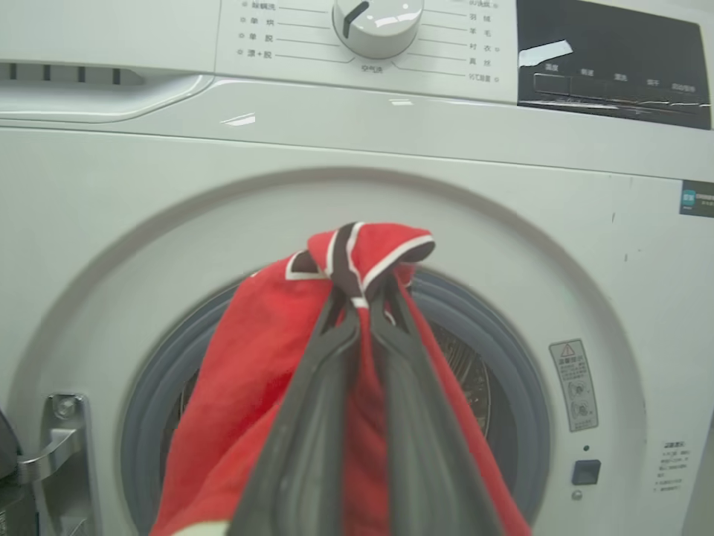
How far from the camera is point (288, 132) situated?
0.234 m

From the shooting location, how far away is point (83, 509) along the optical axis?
28.4 cm

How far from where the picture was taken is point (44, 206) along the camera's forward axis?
0.761ft

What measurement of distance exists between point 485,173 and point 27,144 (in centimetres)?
29.0

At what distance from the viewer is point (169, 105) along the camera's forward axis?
229mm

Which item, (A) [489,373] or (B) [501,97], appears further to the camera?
(A) [489,373]

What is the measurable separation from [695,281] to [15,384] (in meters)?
0.493

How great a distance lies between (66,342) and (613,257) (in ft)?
1.292

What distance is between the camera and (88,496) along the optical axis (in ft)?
0.930

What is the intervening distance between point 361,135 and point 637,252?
21.6cm

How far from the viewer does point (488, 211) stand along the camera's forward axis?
0.829 feet

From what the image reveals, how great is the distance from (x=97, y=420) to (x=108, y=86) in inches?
9.24

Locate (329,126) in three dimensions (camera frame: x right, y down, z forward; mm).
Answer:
(-18, -90, 234)

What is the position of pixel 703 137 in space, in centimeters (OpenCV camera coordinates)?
(25.6, -9.7, 25.0)

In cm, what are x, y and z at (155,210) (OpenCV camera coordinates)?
(-12.7, -3.7, 23.5)

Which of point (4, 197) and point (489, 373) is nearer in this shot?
point (4, 197)

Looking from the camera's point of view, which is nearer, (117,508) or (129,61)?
(129,61)

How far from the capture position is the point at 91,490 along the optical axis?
28.2 cm

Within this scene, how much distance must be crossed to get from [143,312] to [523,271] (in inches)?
10.86

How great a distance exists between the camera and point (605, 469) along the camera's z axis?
1.003 feet

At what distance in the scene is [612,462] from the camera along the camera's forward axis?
303 mm
